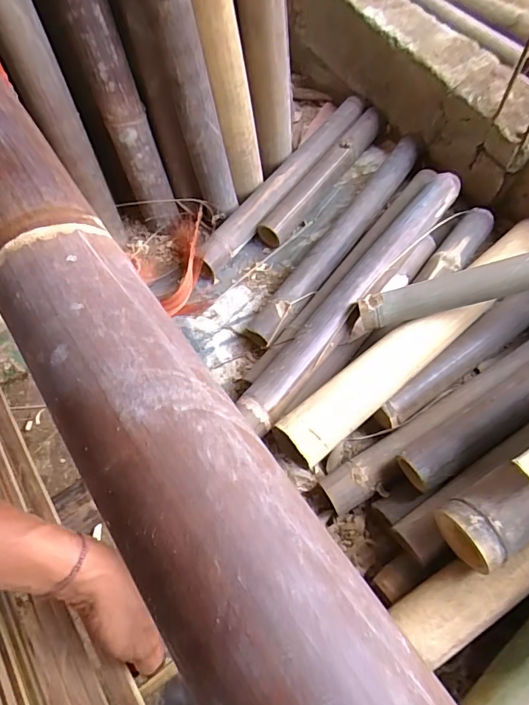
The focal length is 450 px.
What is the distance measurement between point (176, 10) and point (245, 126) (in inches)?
9.14

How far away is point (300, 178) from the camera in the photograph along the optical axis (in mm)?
986

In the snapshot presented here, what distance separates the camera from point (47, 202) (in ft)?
0.724

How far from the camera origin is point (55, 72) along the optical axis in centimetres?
71.6

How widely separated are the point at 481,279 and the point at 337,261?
278mm

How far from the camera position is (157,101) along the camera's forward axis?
33.56 inches

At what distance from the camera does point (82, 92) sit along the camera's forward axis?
82.0 cm

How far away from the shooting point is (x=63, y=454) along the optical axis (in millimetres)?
793

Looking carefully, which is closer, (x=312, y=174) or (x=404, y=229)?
(x=404, y=229)

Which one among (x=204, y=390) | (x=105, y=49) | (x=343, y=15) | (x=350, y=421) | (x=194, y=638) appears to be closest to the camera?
(x=194, y=638)

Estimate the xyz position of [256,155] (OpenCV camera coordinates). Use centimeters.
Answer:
(-1.6, -41.6, 95.6)

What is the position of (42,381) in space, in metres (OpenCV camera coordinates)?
(-0.093, 0.012, 0.190)

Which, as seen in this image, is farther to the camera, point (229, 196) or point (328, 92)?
point (328, 92)

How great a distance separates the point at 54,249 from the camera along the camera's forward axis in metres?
0.205

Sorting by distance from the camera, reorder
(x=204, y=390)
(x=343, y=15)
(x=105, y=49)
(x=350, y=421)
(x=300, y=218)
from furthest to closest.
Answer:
(x=343, y=15) > (x=300, y=218) > (x=105, y=49) > (x=350, y=421) > (x=204, y=390)

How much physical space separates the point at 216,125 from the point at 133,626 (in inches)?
30.88

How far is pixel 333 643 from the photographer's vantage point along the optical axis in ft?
0.430

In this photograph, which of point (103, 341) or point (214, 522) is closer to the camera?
point (214, 522)

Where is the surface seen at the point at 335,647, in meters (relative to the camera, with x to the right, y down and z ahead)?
(0.020, 0.085, 0.130)

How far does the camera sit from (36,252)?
0.667 ft

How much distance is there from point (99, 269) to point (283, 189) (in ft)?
2.735

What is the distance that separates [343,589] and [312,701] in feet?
0.104

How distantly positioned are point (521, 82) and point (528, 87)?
0.056 feet
